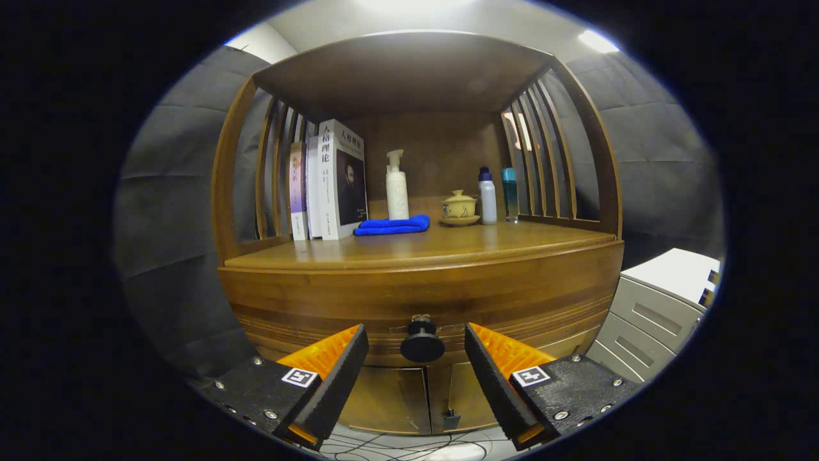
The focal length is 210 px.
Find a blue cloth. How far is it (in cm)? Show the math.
Pixel: (416, 225)
Endpoints: (355, 229), (429, 222)
Apparent span = √((429 − 355)² + (229 − 222)²) = 74 px
True span ≈ 13.7 cm
Distance from the camera = focal length × true span / apparent span = 210 × 13.7 / 74 = 38.9 cm
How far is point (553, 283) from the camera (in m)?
0.178
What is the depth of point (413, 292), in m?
0.182
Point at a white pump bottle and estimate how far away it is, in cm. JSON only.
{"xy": [397, 178], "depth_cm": 43.6}
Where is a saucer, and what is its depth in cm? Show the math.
Pixel: (453, 221)
Endpoints: (440, 222), (478, 220)
Apparent span = √((478 − 440)² + (222 − 220)²) = 38 px
True span ≈ 7.7 cm
Distance from the camera = focal length × true span / apparent span = 210 × 7.7 / 38 = 42.6 cm
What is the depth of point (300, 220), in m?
0.369
